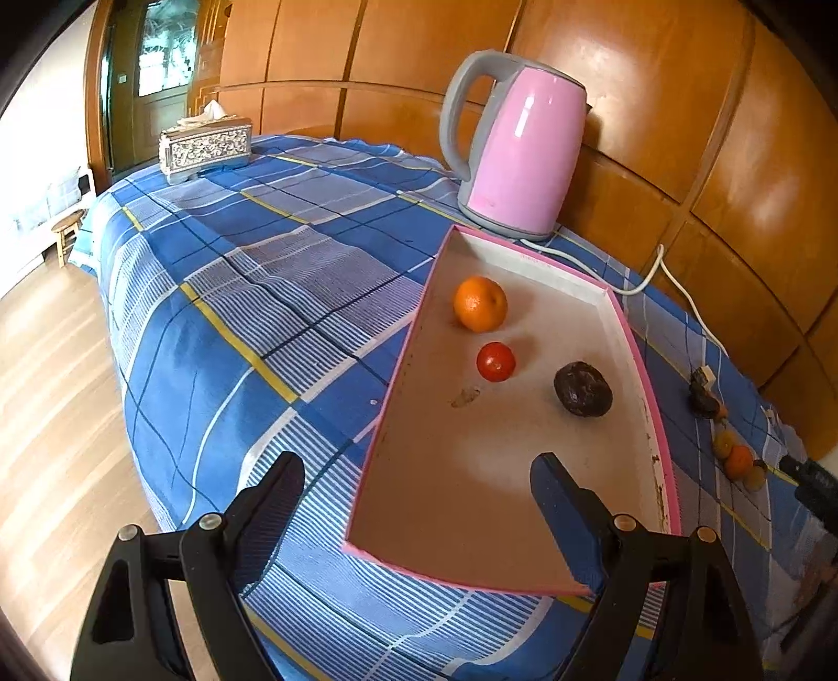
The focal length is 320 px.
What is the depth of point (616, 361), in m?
0.254
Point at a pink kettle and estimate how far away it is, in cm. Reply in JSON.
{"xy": [519, 147], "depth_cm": 30.4}
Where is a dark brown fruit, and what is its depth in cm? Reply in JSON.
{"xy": [583, 389], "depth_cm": 19.3}
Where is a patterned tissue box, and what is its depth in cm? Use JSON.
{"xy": [206, 148], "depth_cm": 36.3}
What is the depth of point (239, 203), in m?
0.332
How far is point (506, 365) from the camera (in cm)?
19.5
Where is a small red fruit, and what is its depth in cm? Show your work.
Pixel: (495, 362)
Endpoints: (486, 343), (504, 380)
Span in pixels = √((504 - 486)² + (380 - 343)²) = 41 px
Physical span ≈ 2.6 cm
Distance from the camera = focal length × physical span / span in pixels = 320 × 2.6 / 41 = 20.3 cm
